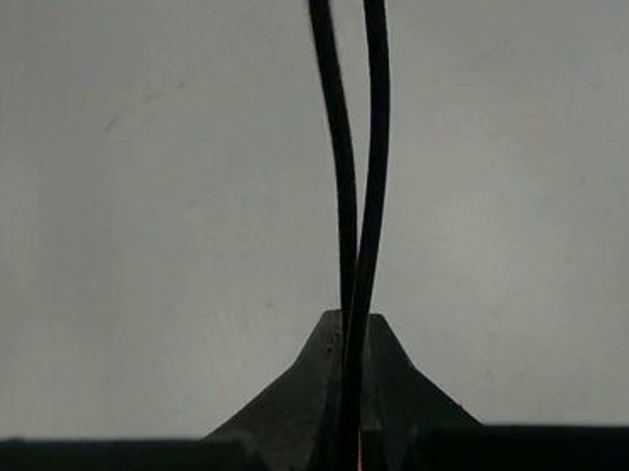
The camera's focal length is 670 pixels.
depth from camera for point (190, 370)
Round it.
34 centimeters
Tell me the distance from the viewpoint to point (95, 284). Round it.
38 centimeters
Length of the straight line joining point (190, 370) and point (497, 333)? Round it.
15 centimeters
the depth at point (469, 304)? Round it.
30 centimeters
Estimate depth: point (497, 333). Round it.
29 centimeters
